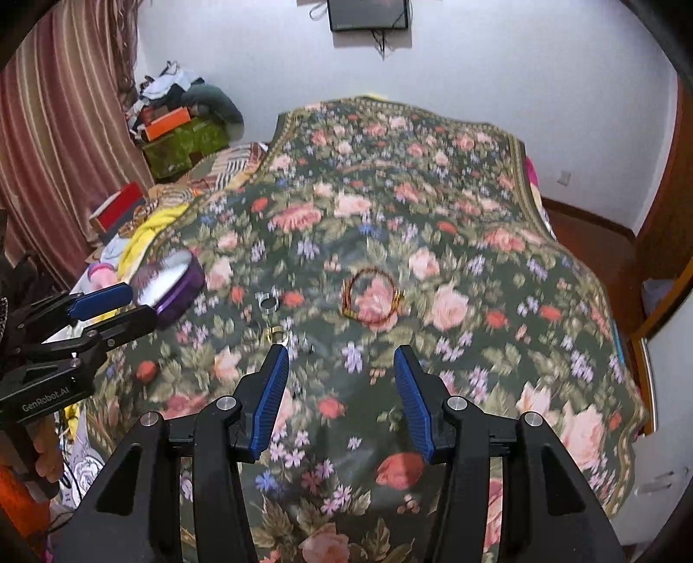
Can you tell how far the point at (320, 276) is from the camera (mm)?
287 mm
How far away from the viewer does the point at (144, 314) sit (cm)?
14.2 cm
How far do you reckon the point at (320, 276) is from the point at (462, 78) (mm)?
1443 mm
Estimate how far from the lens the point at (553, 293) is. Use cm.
19.5 cm
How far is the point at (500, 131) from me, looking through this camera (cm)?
61.2 cm
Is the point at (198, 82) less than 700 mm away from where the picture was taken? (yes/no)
no
